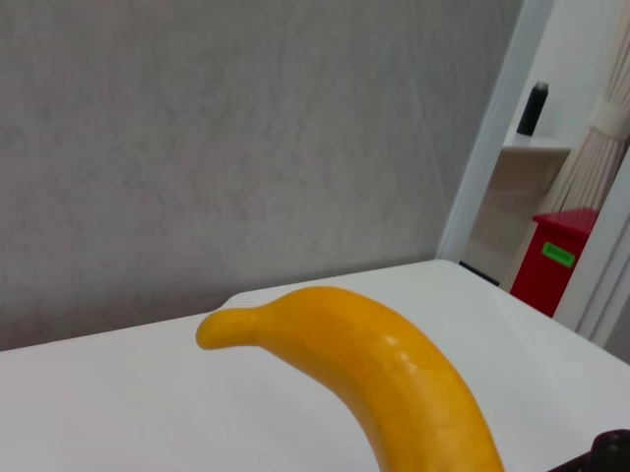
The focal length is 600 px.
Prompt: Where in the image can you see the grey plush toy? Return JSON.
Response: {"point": null}

Prompt: Can the camera see the tabletop right now? Return JSON.
Response: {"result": true}

Prompt: Determine whether the surface at (512, 211) or the red bin is closer to the camera. Return JSON.
Response: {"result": "red bin"}

